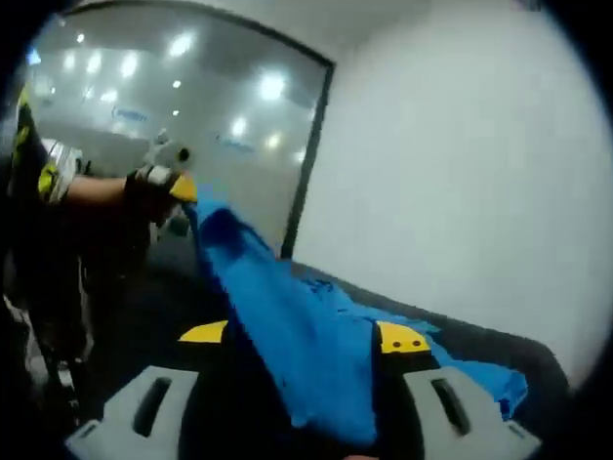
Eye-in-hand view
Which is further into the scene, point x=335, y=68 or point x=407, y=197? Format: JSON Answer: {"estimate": "point x=335, y=68"}
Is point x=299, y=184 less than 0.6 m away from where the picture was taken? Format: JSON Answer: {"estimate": false}
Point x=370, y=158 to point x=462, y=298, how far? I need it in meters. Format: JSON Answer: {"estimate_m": 0.658}
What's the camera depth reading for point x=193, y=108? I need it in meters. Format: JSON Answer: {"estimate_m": 0.826}
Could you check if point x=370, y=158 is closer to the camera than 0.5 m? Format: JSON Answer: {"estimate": false}
